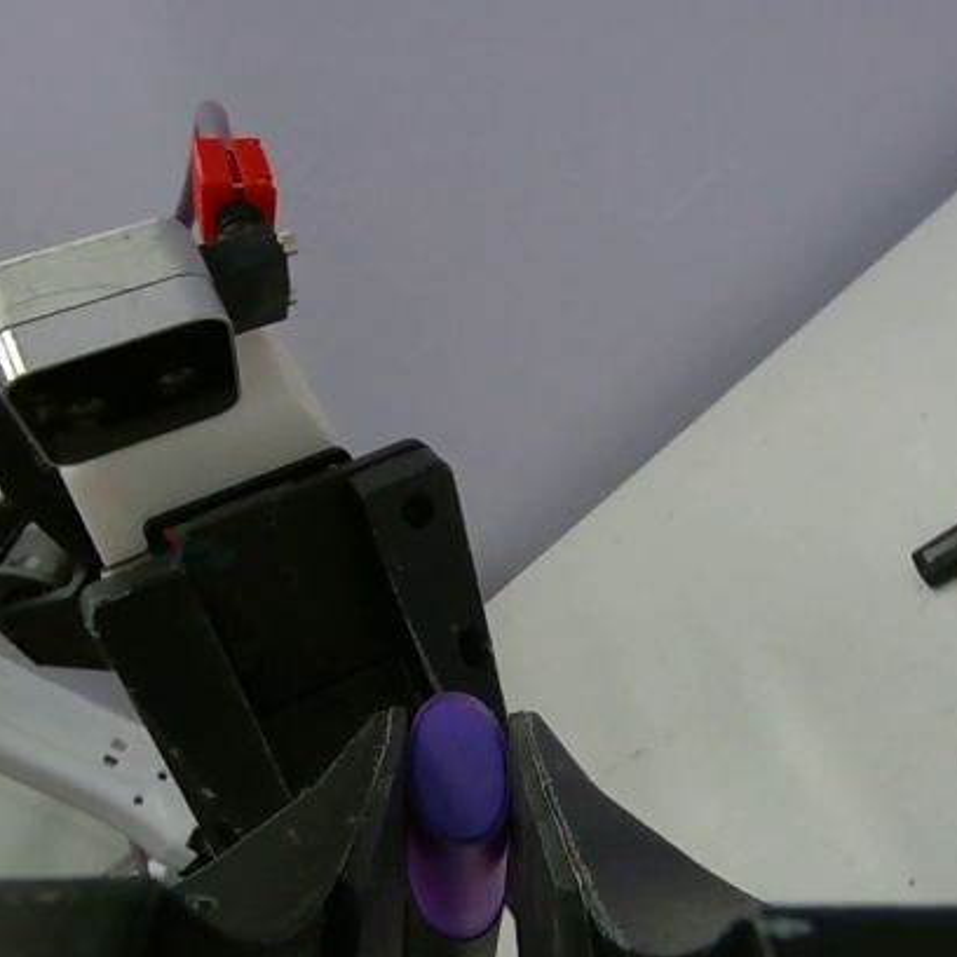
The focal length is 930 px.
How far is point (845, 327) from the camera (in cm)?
63.6
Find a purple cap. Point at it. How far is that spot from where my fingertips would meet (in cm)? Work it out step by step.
Where the fingertips would meet: at (457, 688), depth ≈ 14.9 cm
Purple cap: at (460, 786), depth ≈ 13.3 cm
Ahead = object depth − fingertip depth = 13.3 − 14.9 = -1.6 cm
Right of the fingertips ≈ 0.1 cm
Down from the fingertips ≈ 1.2 cm
Distance = √(ahead² + right² + down²) = √((-1.6)² + 0.1² + 1.2²) = 2.0 cm
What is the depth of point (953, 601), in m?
0.434
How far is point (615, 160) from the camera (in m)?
0.647
